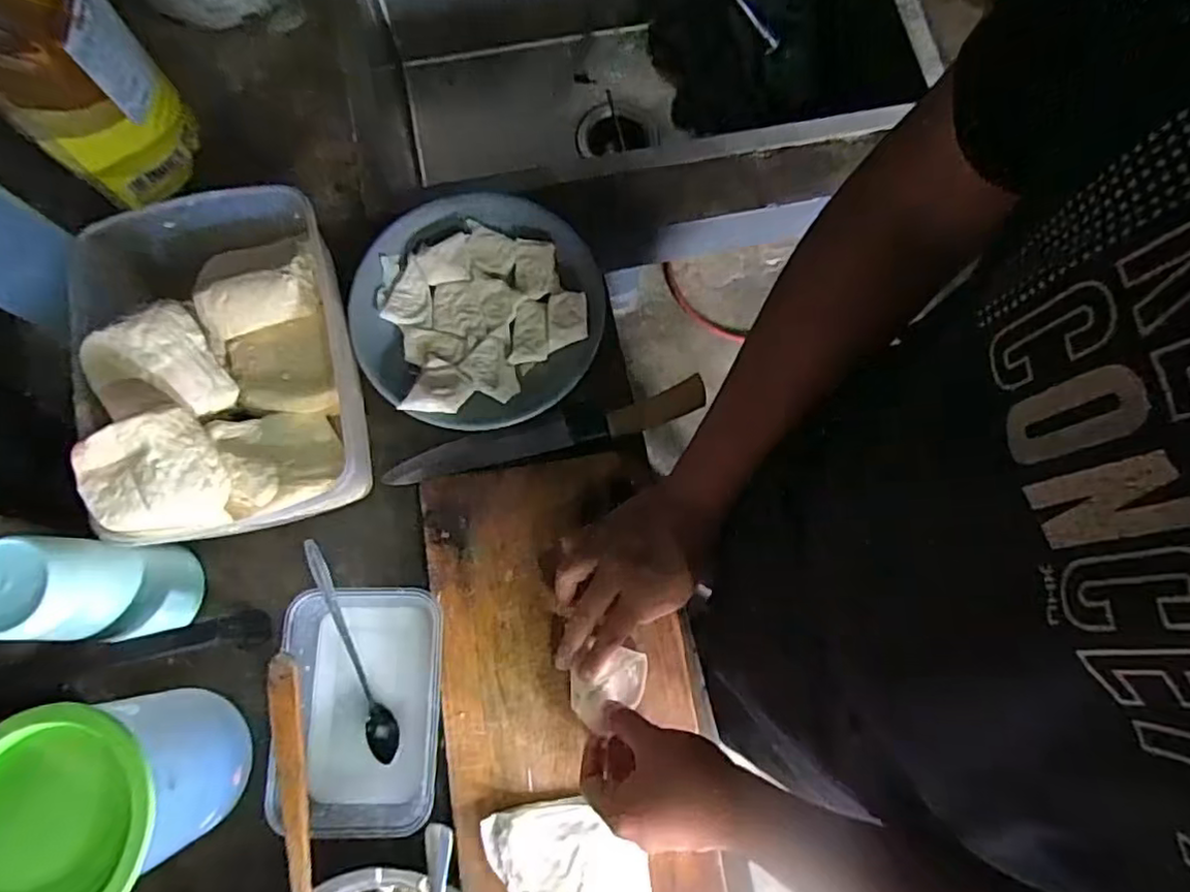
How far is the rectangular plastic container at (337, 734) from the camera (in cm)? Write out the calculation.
Edges: (360, 588), (360, 838)
Physical size across the view: about 19.1 cm
Size in the image = 838 - 588 = 250 px
Focal length: about 660 px
Distance = focal length * physical size / size in the image = 660 * 19.1 / 250 = 50.4 cm
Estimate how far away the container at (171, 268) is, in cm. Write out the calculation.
Edges: (219, 190), (219, 538)
Physical size across the view: about 27.0 cm
Size in the image = 538 - 190 = 348 px
Distance = focal length * physical size / size in the image = 660 * 27.0 / 348 = 51.2 cm
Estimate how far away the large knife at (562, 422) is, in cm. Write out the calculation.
Edges: (381, 481), (705, 394)
Physical size across the view: about 29.0 cm
Size in the image = sqrt((705 - 381)^2 + (481 - 394)^2) = 335 px
Distance = focal length * physical size / size in the image = 660 * 29.0 / 335 = 57.1 cm
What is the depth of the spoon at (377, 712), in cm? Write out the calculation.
Edges: (313, 539), (389, 764)
Physical size across the view: about 18.2 cm
Size in the image = sqrt((389 - 313)^2 + (764 - 539)^2) = 237 px
Distance = focal length * physical size / size in the image = 660 * 18.2 / 237 = 50.7 cm
